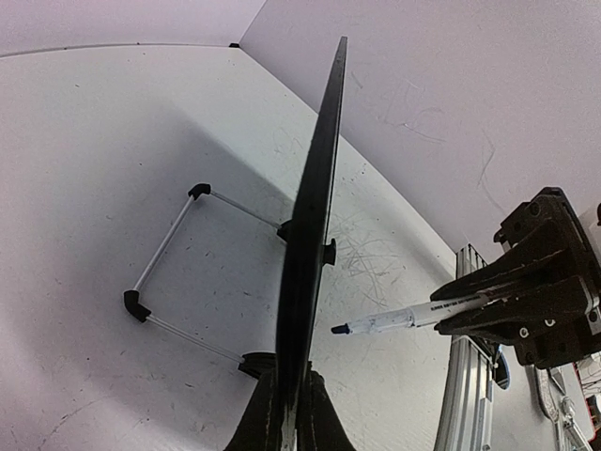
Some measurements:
Query: Give the 3D distance separating the spot at (365, 225) and the white marker at pixel (413, 318). Spell it out.
Result: thirty-seven centimetres
Query: Range to the white marker at pixel (413, 318)? Spell it out.
Result: thirteen centimetres
Query: distance camera the spot at (87, 116)
Spell it out.
Result: thirty centimetres
